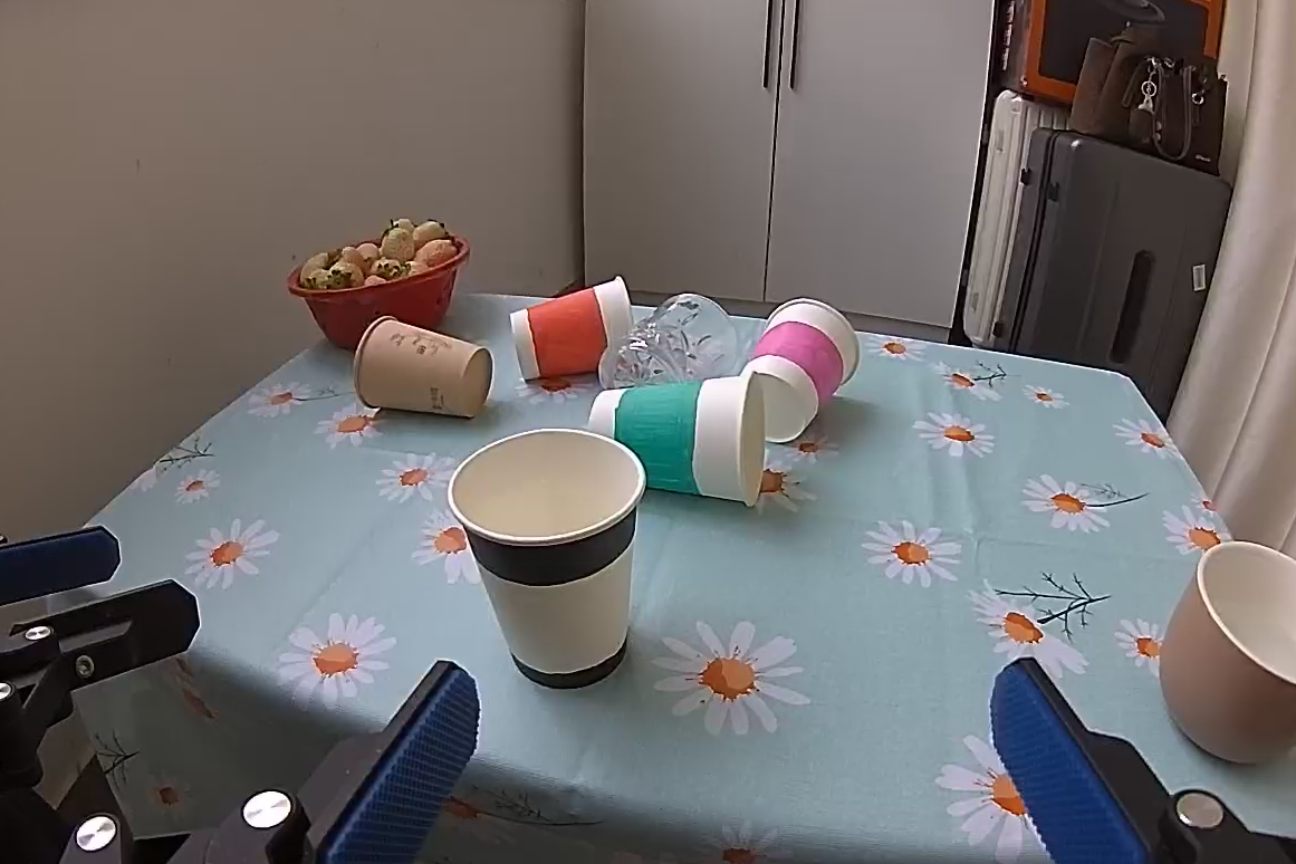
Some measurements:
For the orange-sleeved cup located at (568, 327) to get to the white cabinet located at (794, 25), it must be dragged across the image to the right.
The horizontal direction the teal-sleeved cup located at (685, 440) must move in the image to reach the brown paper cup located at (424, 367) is left.
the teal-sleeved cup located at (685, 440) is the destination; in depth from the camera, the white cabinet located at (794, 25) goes closer
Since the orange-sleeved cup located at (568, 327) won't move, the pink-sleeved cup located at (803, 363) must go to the left in the image to meet it.
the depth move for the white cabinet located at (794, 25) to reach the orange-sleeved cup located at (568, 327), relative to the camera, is closer
